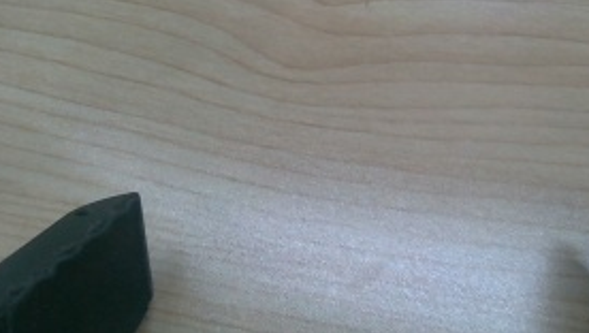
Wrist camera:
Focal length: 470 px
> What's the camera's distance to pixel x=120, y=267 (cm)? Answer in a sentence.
Measured from the camera, pixel x=120, y=267 is 7.6 cm away.
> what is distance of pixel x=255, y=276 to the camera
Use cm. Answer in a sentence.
Pixel x=255, y=276 lies at roughly 9.9 cm from the camera.
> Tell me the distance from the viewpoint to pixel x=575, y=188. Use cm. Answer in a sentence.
Pixel x=575, y=188 has a depth from the camera of 10.3 cm.
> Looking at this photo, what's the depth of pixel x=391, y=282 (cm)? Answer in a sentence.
Looking through the camera, pixel x=391, y=282 is about 9.7 cm away.
